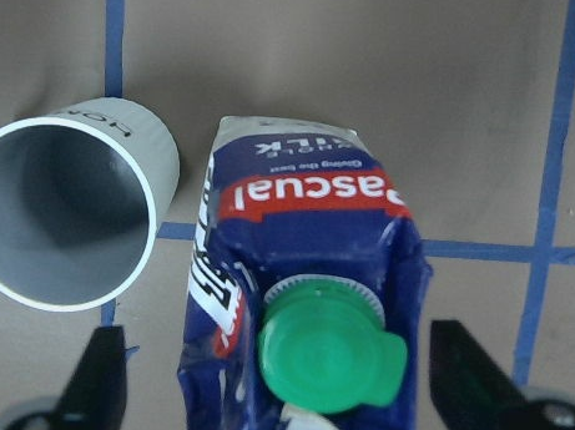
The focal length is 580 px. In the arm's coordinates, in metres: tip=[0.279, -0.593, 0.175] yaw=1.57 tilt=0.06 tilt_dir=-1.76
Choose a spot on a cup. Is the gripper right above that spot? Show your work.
Cup: at (59, 201)
Where the gripper would land: (274, 342)
Error right in the image ≈ -0.120 m
Error up in the image ≈ 0.005 m
Image right, in the arm's axes = (cos(yaw), sin(yaw)) = (cos(1.57), sin(1.57)) = (0.001, 1.000)
Image up, in the arm's axes = (-sin(yaw), cos(yaw)) = (-1.000, 0.001)
Move = error right × image right + error up × image up = -0.120 × (0.001, 1.000) + 0.005 × (-1.000, 0.001) = (-0.005, -0.120) m
New position = tip + move = (0.279, -0.593) + (-0.005, -0.120) = (0.274, -0.713) m
Distance to move = √((-0.005)² + (-0.120)²) = 0.120 m
Lined up (within 0.02 m)? 0.120 ≥ 0.02, so no
